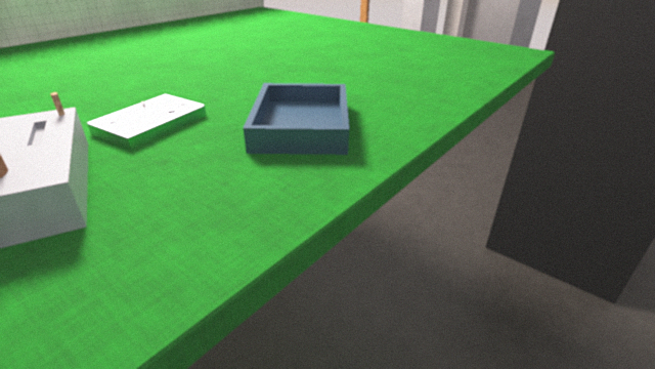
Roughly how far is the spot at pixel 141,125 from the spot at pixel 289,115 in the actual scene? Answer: roughly 0.17 m
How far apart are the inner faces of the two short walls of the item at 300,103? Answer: roughly 0.13 m
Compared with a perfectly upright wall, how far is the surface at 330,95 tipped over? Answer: roughly 1°
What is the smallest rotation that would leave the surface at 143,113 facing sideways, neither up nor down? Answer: roughly 90°
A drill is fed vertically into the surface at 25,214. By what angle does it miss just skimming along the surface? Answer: roughly 0°
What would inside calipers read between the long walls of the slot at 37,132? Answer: roughly 0.01 m
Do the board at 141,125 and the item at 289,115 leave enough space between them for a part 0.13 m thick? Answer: nope
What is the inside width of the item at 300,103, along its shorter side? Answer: roughly 0.09 m
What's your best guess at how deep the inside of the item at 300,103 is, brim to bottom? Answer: roughly 0.02 m
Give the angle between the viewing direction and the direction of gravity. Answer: roughly 57°
